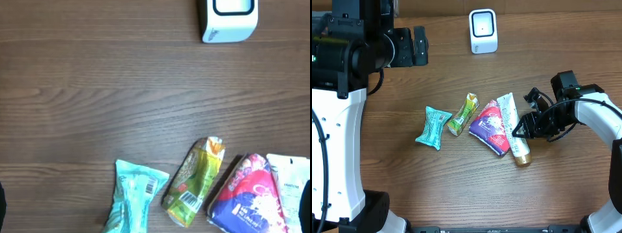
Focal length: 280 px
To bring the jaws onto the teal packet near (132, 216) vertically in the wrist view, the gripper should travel 10.5 inches down.
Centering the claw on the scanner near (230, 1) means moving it 5.4 inches right and 0.2 inches up.
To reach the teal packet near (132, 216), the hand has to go left.
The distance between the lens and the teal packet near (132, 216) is 16.2 inches.
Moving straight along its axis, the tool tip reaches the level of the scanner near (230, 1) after 16.5 inches.
